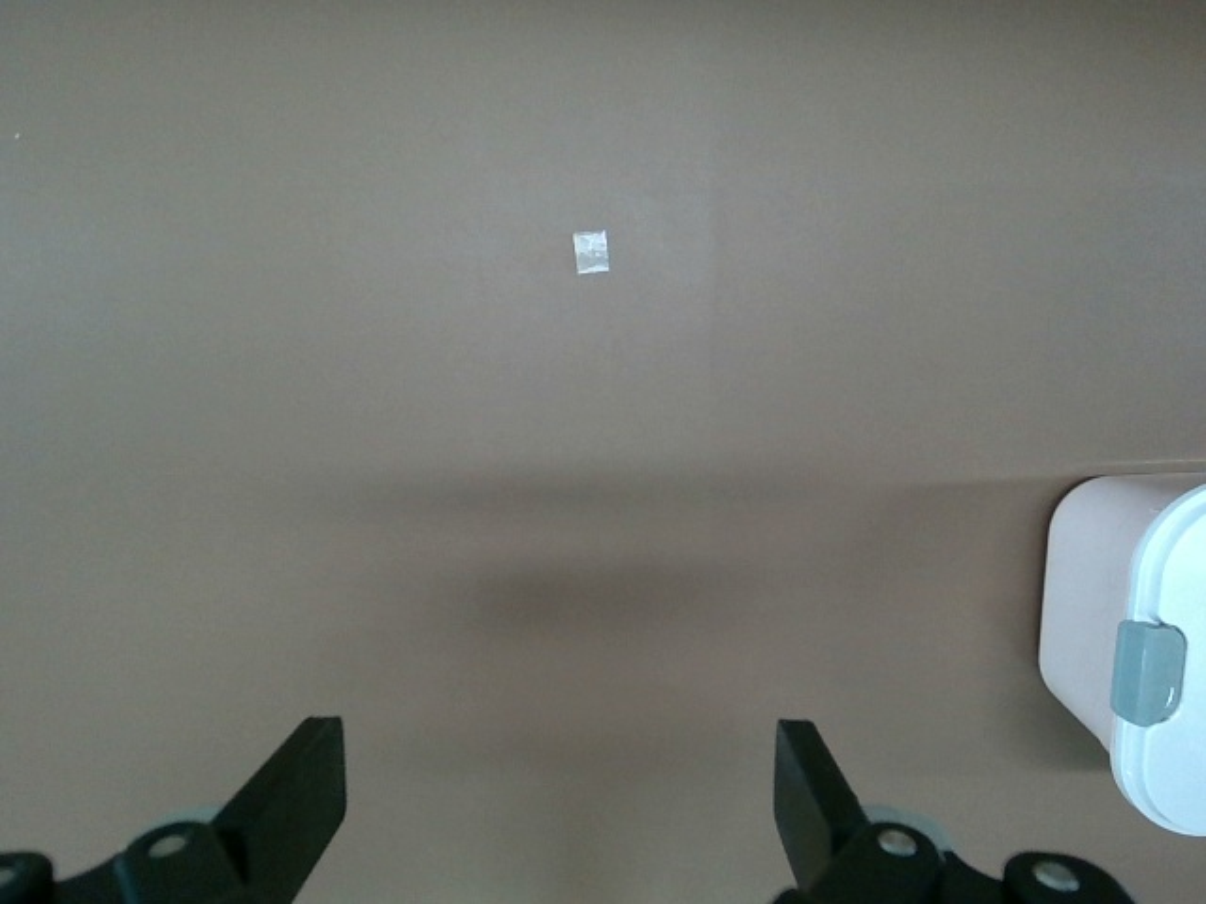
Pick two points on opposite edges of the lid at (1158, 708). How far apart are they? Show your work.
Physical size ≈ 20.0 cm
Opposite edges: (1158, 518), (1158, 822)
Size in the image = 822 − 518 = 304 px
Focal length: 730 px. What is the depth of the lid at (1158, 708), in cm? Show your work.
Distance from the camera = focal length × physical size / size in the image = 730 × 20.0 / 304 = 48.0 cm
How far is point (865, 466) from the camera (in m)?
0.578
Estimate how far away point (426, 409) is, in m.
0.566
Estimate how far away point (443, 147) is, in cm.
53.3
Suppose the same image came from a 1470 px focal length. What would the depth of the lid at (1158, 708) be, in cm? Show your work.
Distance from the camera = focal length × physical size / size in the image = 1470 × 20.0 / 304 = 96.7 cm
